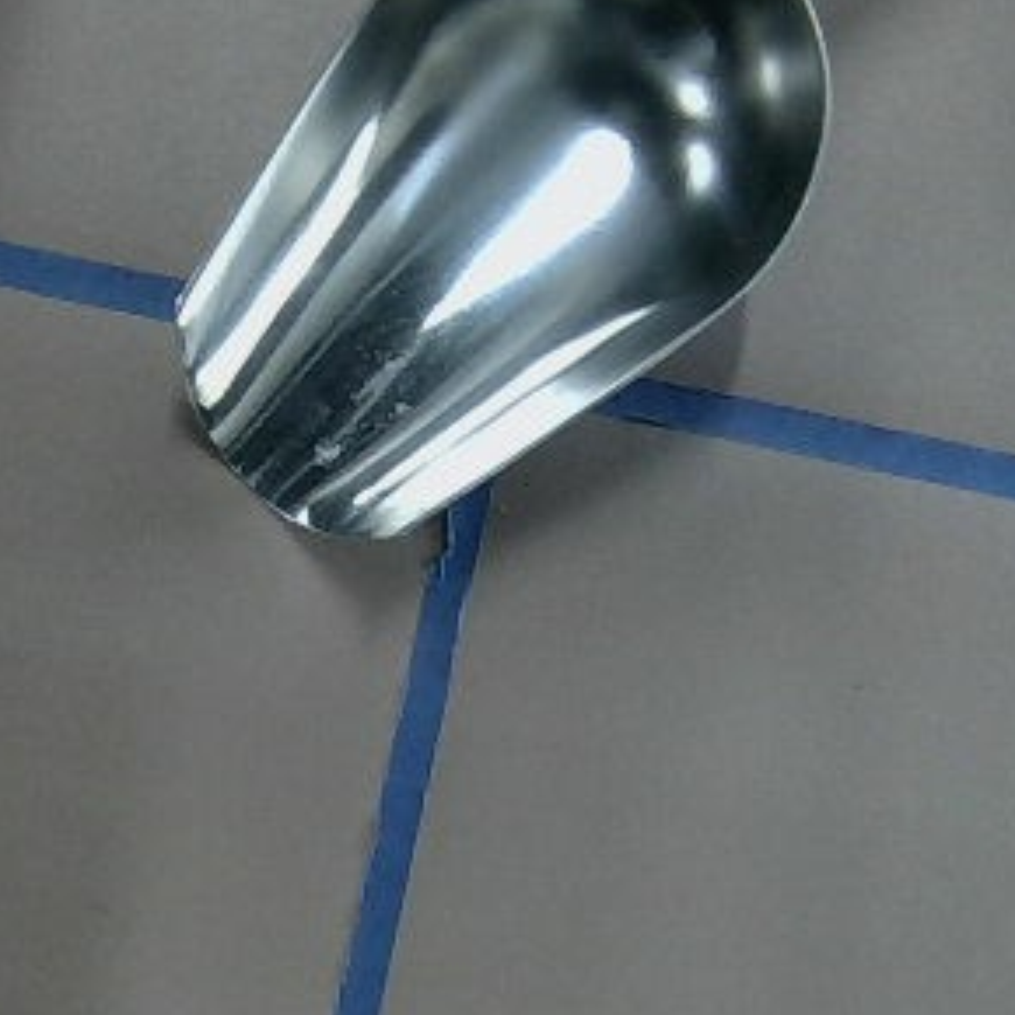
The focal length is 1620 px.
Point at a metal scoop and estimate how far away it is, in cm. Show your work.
Position in the image: (516, 183)
Edges: (331, 59), (706, 324)
Apparent size = √((706 − 331)² + (324 − 59)²) = 459 px
Physical size ≈ 9.5 cm
Distance = focal length × physical size ÷ apparent size = 1620 × 9.5 ÷ 459 = 33.5 cm
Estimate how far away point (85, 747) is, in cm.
36.8
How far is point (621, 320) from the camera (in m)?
0.341
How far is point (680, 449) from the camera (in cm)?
36.8
